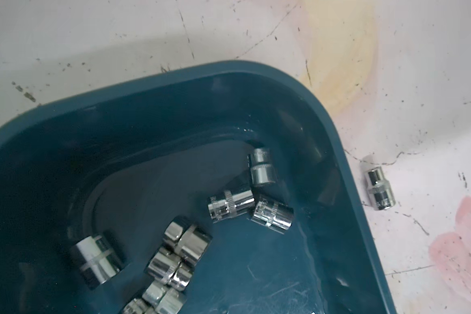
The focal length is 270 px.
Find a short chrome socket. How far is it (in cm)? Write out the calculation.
Location: (95, 256)
Opposite edges: (83, 239), (107, 280)
Apparent size = √((107 − 83)² + (280 − 239)²) = 48 px
True size ≈ 2.5 cm
Distance from the camera = focal length × true size ÷ apparent size = 270 × 2.5 ÷ 48 = 14.1 cm
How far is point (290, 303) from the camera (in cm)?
19.3
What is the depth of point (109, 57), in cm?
17.5
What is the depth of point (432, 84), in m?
0.24
